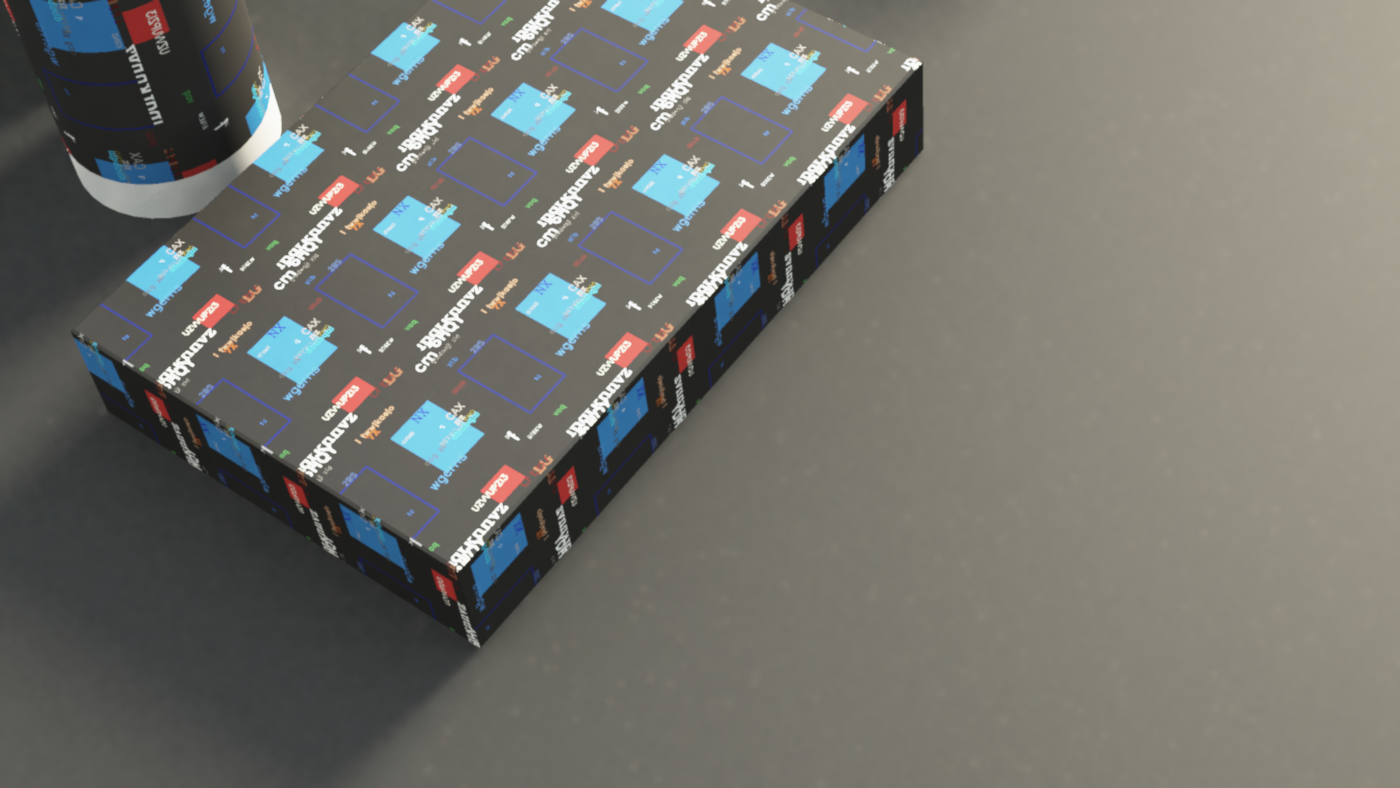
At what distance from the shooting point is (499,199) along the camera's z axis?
25.88 inches

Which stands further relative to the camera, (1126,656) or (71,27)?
(71,27)

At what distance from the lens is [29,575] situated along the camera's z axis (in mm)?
641

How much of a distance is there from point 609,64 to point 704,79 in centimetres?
2.8

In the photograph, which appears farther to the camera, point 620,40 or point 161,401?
point 620,40

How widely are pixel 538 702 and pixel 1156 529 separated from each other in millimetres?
164

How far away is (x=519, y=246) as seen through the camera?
64.7 centimetres

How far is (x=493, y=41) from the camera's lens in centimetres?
69.4

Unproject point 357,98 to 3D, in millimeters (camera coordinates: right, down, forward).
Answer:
(-97, -83, 684)

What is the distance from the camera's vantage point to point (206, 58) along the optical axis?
677mm

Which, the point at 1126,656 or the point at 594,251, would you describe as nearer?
the point at 1126,656

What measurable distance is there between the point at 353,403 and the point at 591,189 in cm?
9.1

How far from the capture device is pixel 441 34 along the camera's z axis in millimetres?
697

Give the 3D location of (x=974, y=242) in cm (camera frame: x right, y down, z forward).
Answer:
(7.7, -4.3, 68.4)

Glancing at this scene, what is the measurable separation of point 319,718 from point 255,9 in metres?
0.26

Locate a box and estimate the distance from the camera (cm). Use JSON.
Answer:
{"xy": [502, 274], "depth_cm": 64.1}

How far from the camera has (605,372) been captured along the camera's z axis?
0.62 meters

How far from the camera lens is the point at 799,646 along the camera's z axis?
61.0cm
